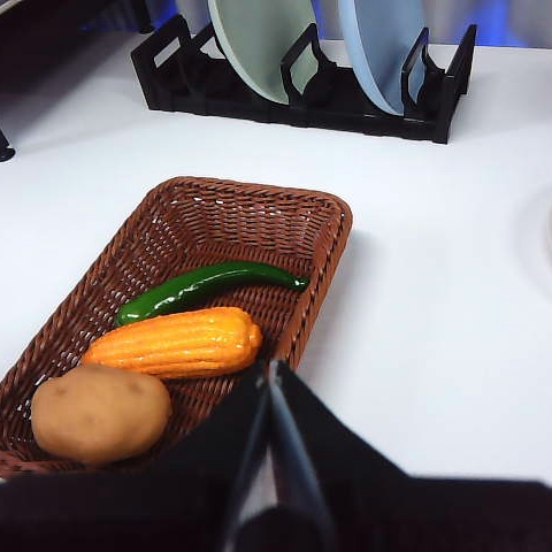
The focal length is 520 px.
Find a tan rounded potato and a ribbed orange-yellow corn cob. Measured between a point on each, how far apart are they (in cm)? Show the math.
Tan rounded potato: at (98, 414), depth ≈ 32.2 cm
Ribbed orange-yellow corn cob: at (208, 342), depth ≈ 36.4 cm
Offset in the image plane ≈ 7.4 cm
Depth offset = 36.4 − 32.2 = 4.2 cm
Straight-line distance = √(offset in the image plane² + depth offset²) = √(7.4² + 4.2²) = 8.5 cm
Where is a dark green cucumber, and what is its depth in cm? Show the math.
Position in the image: (193, 286)
Edge pixels: (126, 302), (287, 271)
Apparent size = √((287 − 126)² + (302 − 271)²) = 164 px
Physical size ≈ 13.4 cm
Depth = focal length × physical size / apparent size = 520 × 13.4 / 164 = 42.5 cm
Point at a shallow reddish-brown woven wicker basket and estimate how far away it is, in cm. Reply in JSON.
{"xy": [193, 223], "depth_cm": 49.8}
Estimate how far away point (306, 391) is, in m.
0.11
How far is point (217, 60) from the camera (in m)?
0.74
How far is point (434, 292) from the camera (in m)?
0.44
